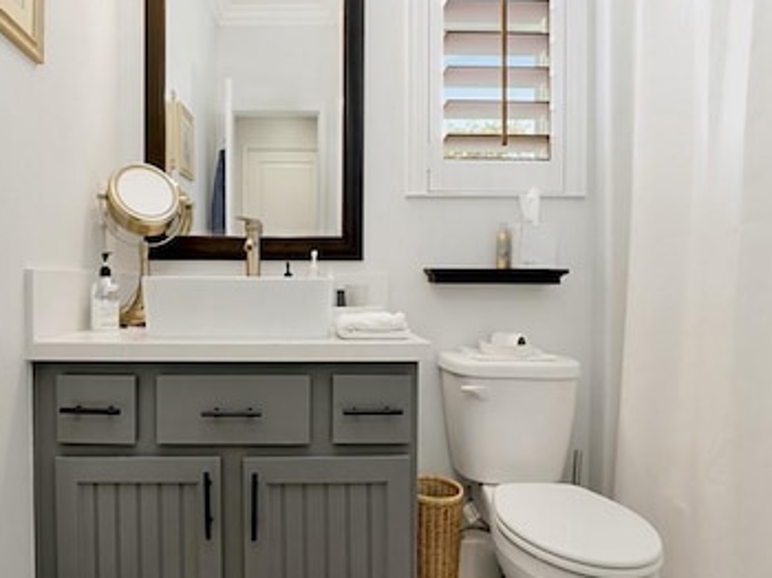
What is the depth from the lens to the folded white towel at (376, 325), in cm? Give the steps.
Edge pixels: (334, 324), (408, 324)
Real size across the line of sight ≈ 18.1 cm
Apparent size = 408 - 334 = 74 px
Focal length ≈ 580 px
Depth = focal length × real size / apparent size = 580 × 18.1 / 74 = 141.9 cm
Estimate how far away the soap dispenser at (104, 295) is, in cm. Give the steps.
Edge pixels: (105, 250), (104, 331)
Real size across the line of sight ≈ 21.2 cm
Apparent size = √((105 - 104)² + (331 - 250)²) = 81 px
Depth = focal length × real size / apparent size = 580 × 21.2 / 81 = 151.8 cm
